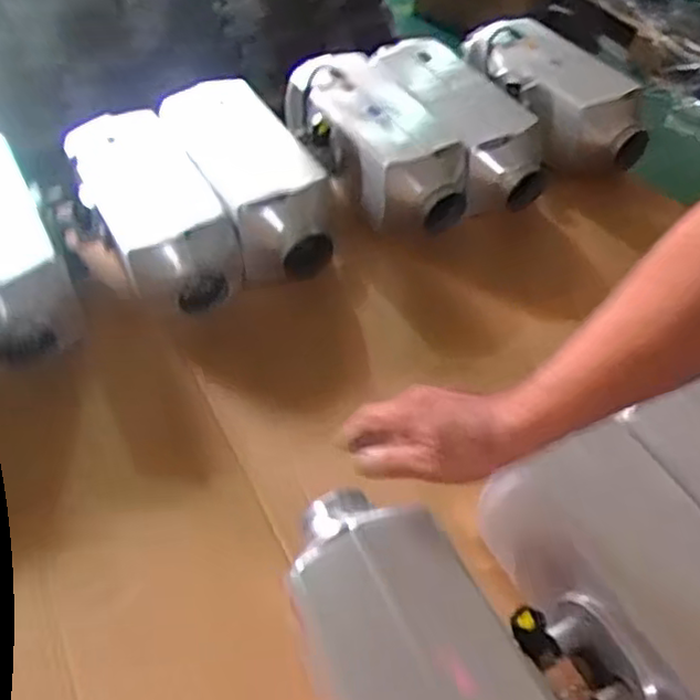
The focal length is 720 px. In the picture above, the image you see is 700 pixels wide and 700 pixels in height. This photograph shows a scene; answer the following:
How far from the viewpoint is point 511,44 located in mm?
1215

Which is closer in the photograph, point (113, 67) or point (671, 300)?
point (671, 300)

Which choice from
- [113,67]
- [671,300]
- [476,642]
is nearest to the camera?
[671,300]

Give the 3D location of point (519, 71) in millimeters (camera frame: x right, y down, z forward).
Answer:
(281, -463, 1189)

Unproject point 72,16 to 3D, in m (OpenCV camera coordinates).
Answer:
(-0.550, -0.662, 1.420)

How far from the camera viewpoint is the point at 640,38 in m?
2.094

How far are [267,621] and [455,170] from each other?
25.31 inches

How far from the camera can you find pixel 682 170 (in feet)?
6.313

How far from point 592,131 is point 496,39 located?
0.866 feet

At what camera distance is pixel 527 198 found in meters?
1.094

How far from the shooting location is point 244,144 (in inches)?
42.42

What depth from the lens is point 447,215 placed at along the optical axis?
1.032m

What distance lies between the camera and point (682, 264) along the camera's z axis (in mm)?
380

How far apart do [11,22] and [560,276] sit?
1144mm

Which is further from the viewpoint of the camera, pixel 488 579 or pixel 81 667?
pixel 488 579

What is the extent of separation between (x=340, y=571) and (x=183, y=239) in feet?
1.557

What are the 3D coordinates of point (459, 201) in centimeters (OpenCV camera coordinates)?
(15.7, -21.2, 102.3)

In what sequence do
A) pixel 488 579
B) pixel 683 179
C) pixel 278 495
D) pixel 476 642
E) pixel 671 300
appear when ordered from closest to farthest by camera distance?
pixel 671 300 → pixel 476 642 → pixel 488 579 → pixel 278 495 → pixel 683 179

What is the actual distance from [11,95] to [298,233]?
100.3 cm

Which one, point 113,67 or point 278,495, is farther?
point 113,67

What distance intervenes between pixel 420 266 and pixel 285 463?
0.369 meters

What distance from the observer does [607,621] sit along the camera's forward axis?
587mm

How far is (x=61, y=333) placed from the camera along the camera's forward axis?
842 mm
